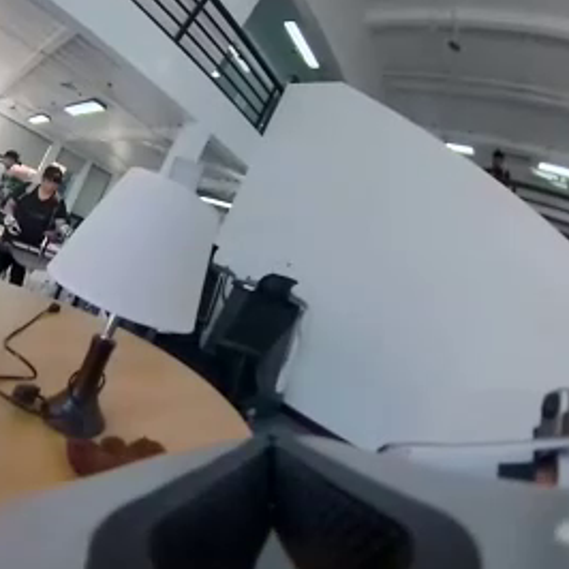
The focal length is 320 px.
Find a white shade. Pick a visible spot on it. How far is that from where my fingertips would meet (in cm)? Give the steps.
Where the fingertips would meet: at (277, 430), depth ≈ 11.0 cm
White shade: at (140, 255), depth ≈ 34.7 cm
Forward = object depth - fingertip depth = 34.7 - 11.0 = 23.7 cm
Right of the fingertips ≈ -13.8 cm
Down from the fingertips ≈ -8.4 cm
Distance = sqrt(forward^2 + right^2 + down^2) = sqrt(23.7^2 + (-13.8)^2 + (-8.4)^2) = 28.7 cm
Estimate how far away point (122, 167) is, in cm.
550.9
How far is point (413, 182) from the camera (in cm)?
258.4
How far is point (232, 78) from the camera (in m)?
3.376
